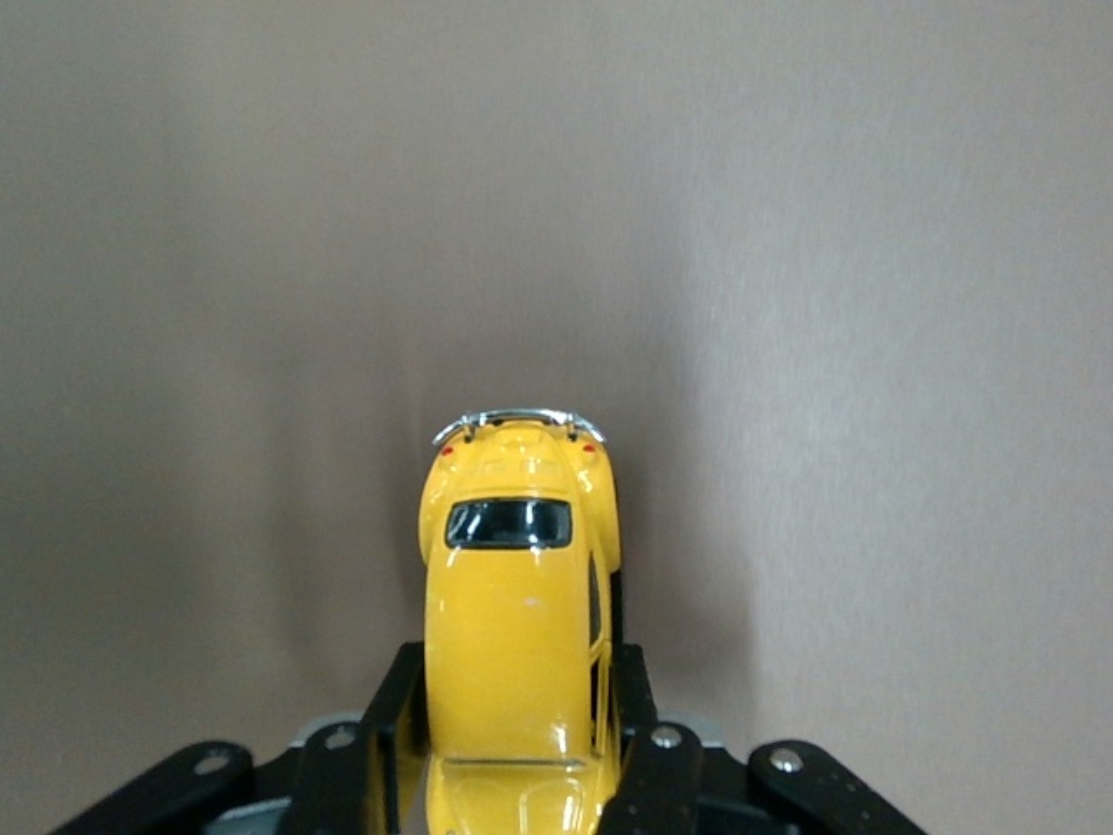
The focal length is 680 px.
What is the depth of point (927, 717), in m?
0.160
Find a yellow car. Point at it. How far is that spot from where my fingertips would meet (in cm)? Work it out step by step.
Where the fingertips would meet: at (519, 680), depth ≈ 16.4 cm
Yellow car: at (519, 514), depth ≈ 13.7 cm
Ahead = object depth - fingertip depth = 13.7 - 16.4 = -2.7 cm
Right of the fingertips ≈ 0.2 cm
Down from the fingertips ≈ -4.4 cm
Straight-line distance = √(ahead² + right² + down²) = √((-2.7)² + 0.2² + (-4.4)²) = 5.2 cm
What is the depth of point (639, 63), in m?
0.160
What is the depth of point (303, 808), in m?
0.091
